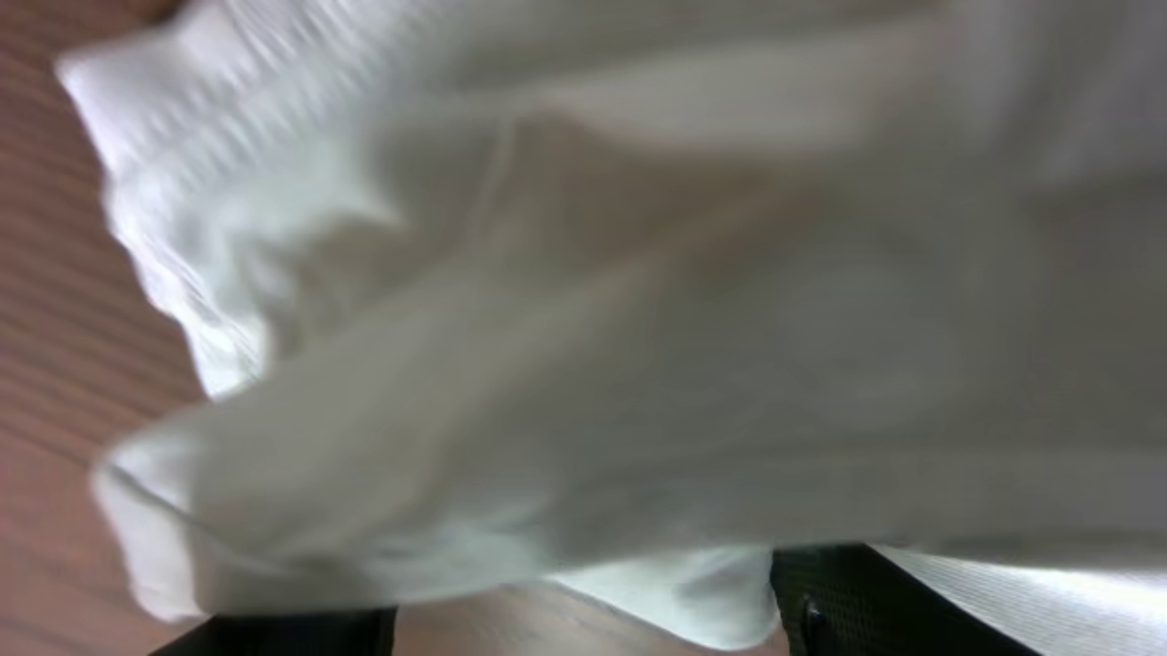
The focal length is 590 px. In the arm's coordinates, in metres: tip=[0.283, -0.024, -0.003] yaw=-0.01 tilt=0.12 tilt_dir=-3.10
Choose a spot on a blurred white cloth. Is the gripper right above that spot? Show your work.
Blurred white cloth: pixel (637, 274)
Going straight down, the gripper lands at: (582, 522)
Offset right in the image ≈ 0.007 m
Offset up in the image ≈ 0.042 m
Image right, in the arm's axes = (cos(yaw), sin(yaw)) = (cos(-0.01), sin(-0.01)) = (1.000, -0.010)
Image up, in the arm's axes = (-sin(yaw), cos(yaw)) = (0.010, 1.000)
Move = offset right × image right + offset up × image up = 0.007 × (1.000, -0.010) + 0.042 × (0.010, 1.000) = (0.007, 0.042) m
Goal = tip + move = (0.283, -0.024) + (0.007, 0.042) = (0.290, 0.018) m
Length of the move = √(0.007² + 0.042²) = 0.043 m
Lined up (within 0.02 m)? 0.043 ≥ 0.02, so no
